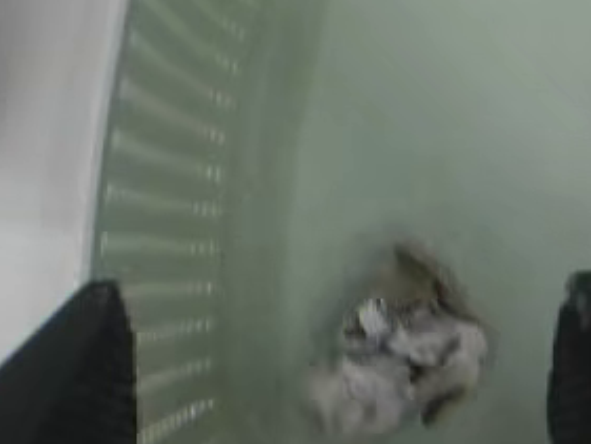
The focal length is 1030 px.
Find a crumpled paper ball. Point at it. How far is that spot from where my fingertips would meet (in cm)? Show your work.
Where the fingertips would meet: pixel (336, 306), depth ~ 12.1 cm
Crumpled paper ball: pixel (396, 362), depth ~ 28.2 cm
Ahead = object depth - fingertip depth = 28.2 - 12.1 = 16.1 cm
Right of the fingertips ~ 1.5 cm
Down from the fingertips ~ 4.9 cm
Straight-line distance = sqrt(ahead**2 + right**2 + down**2) = sqrt(16.1**2 + 1.5**2 + 4.9**2) = 16.9 cm
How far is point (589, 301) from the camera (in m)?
0.108
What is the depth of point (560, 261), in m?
0.288
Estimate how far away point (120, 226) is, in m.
0.218
